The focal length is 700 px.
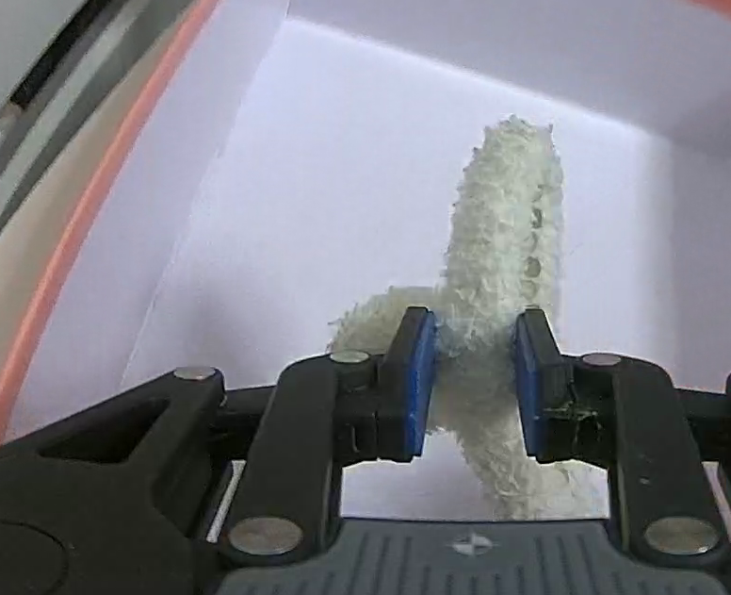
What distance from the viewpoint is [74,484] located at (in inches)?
2.85

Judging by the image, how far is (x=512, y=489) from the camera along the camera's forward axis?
0.494 ft

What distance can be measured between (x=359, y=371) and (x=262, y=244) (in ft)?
0.76

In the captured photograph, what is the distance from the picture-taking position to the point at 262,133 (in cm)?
35.9

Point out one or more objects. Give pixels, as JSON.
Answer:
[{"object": "fuzzy white ring", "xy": [508, 220]}]

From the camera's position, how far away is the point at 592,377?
105 mm

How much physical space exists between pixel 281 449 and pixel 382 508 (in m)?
0.22

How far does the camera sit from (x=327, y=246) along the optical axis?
33.9 cm

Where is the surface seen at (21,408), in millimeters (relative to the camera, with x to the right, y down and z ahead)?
(-94, 34, 176)

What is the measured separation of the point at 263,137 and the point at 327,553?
0.32 metres

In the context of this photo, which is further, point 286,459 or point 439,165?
point 439,165

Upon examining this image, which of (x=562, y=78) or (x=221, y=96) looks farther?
(x=562, y=78)

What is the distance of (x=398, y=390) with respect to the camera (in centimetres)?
10.6

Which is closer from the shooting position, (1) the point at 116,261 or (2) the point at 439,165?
(1) the point at 116,261

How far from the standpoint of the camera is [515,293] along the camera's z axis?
0.14 meters

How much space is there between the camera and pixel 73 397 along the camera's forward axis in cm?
22.3

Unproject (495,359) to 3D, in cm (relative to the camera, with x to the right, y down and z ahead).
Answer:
(2.5, 1.2, 13.6)

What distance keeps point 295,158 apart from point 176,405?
278mm
